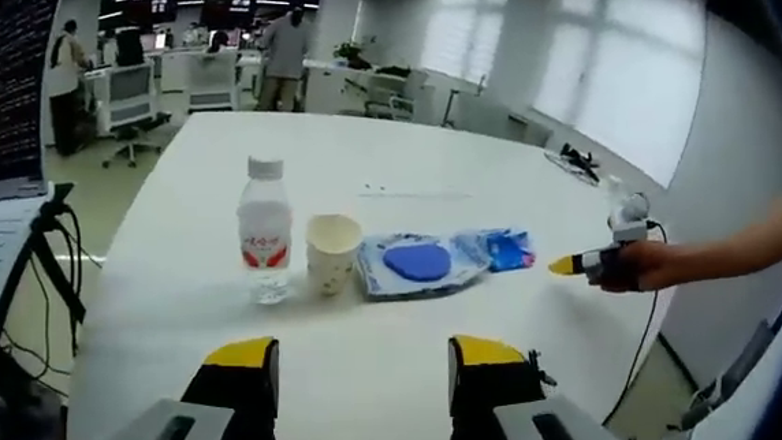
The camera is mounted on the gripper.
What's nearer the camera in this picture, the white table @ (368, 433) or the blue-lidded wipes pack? white table
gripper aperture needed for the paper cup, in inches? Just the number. 2.1
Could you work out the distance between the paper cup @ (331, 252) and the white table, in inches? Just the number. 7.6
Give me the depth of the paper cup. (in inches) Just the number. 12.1
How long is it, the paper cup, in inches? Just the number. 4.0
